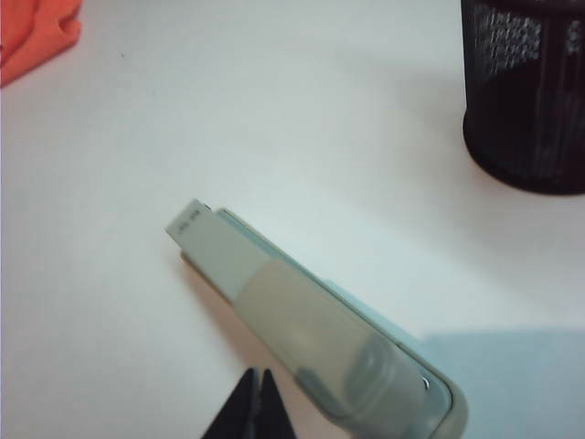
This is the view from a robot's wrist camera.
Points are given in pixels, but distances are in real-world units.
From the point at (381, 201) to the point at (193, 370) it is 12.4 centimetres.
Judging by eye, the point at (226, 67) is 31.6 centimetres from the camera.
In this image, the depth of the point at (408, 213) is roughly 19.9 centimetres.
